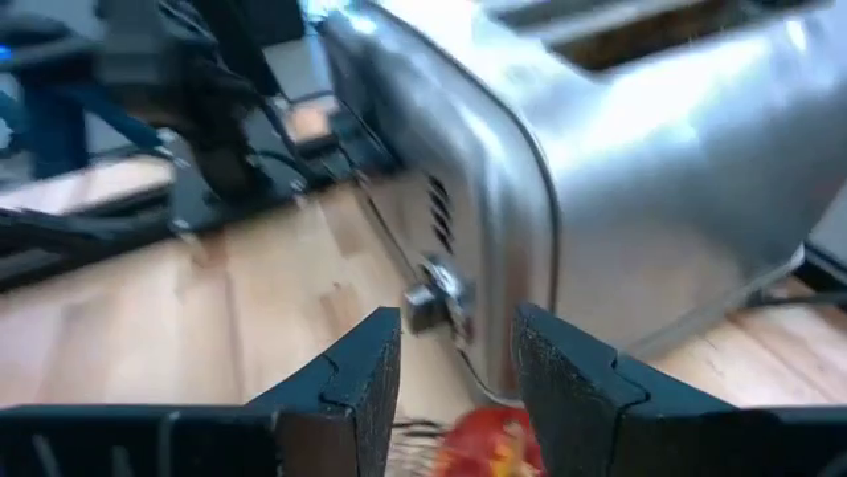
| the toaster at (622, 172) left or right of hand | Right. |
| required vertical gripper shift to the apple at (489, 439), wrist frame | Down: 8 cm. |
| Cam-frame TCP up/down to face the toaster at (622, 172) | Up. |
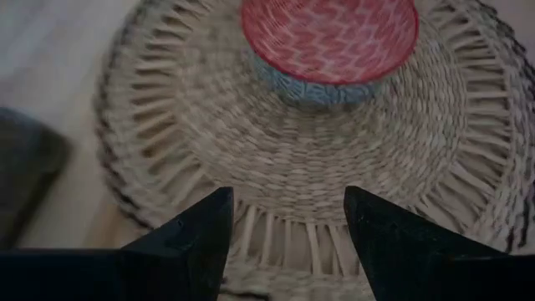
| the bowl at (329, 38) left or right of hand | Right. |
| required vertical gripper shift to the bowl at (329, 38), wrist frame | Up: 7 cm. |
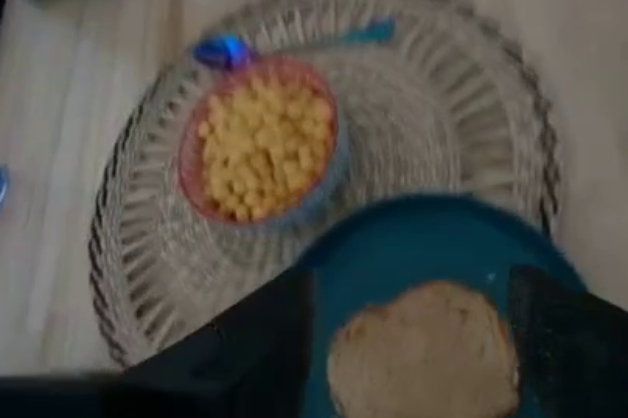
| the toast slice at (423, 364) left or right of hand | Right. |
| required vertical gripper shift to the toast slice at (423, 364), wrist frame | Down: 13 cm. |
